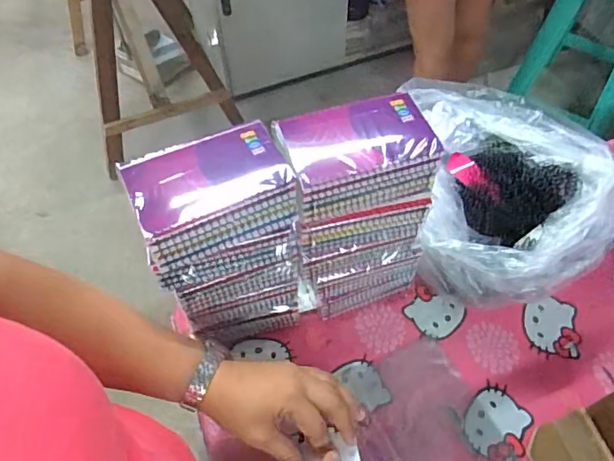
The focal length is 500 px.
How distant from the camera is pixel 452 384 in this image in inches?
23.72

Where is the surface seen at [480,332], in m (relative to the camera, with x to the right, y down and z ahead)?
(0.225, 0.132, 0.641)

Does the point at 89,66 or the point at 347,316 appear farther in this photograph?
the point at 89,66

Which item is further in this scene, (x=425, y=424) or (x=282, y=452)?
(x=425, y=424)

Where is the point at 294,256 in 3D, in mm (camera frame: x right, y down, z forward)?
(-12, 27, 515)

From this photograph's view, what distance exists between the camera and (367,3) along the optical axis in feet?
6.050

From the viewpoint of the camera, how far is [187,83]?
1815 millimetres

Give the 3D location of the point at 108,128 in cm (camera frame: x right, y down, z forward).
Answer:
(-60.7, -31.1, 151.3)

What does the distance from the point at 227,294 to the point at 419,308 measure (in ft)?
0.878

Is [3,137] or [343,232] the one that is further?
[3,137]

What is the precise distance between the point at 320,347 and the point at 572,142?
0.406 meters

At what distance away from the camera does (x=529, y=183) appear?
1.995ft

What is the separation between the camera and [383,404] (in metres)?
0.588

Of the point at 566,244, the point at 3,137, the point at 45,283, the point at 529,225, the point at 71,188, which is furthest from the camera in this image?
the point at 3,137

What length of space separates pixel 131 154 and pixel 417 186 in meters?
1.318

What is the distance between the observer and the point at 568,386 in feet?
1.943

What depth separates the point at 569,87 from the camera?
74.94 inches

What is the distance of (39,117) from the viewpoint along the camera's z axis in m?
1.906

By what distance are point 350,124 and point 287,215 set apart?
0.360 feet

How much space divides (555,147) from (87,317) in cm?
55.8

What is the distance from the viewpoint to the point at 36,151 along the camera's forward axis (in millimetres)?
1851

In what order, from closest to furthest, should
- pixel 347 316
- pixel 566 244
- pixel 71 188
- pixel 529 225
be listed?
pixel 566 244
pixel 529 225
pixel 347 316
pixel 71 188

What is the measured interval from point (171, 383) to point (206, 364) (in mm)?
33
